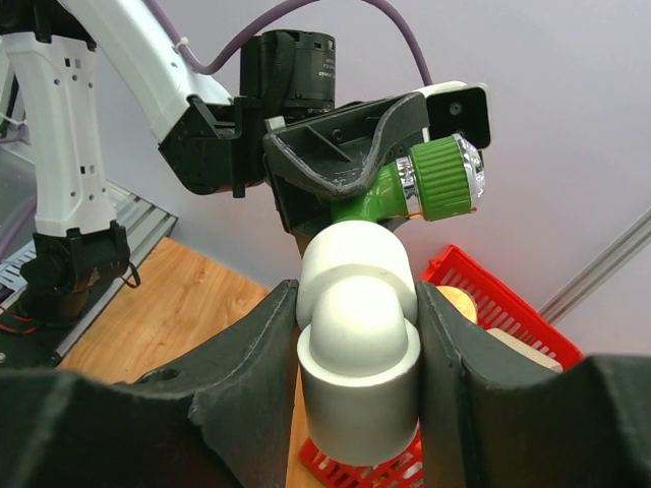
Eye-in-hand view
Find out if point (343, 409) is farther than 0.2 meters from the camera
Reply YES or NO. NO.
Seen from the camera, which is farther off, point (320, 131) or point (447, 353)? point (320, 131)
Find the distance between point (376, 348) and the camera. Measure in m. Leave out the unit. 0.107
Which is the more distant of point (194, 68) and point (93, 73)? point (93, 73)
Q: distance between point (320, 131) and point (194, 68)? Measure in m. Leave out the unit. 0.191
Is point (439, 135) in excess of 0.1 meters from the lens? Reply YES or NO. YES.
